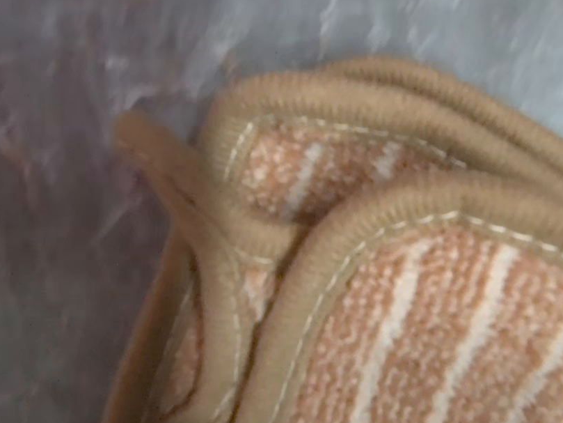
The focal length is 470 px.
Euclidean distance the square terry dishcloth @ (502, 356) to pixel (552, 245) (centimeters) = 2.0
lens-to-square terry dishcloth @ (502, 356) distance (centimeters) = 7.6
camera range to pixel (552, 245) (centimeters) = 7.1
